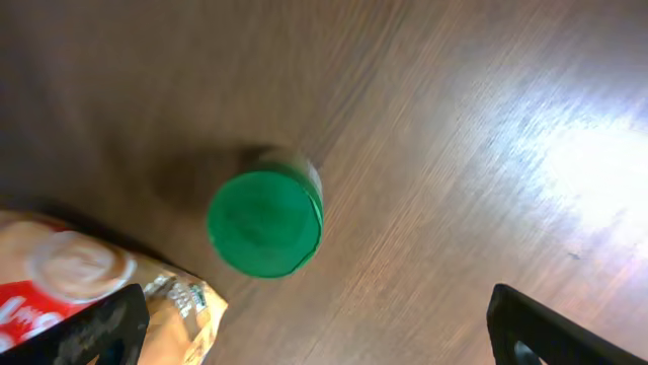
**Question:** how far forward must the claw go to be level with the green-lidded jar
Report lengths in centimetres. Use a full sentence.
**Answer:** Only counting the approach direction, the green-lidded jar is forward of the fingertip plane by 9 cm.

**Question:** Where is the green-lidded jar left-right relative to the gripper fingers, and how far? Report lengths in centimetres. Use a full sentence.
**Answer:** To be in line with the green-lidded jar, the fingertips should slide 3 cm to the left.

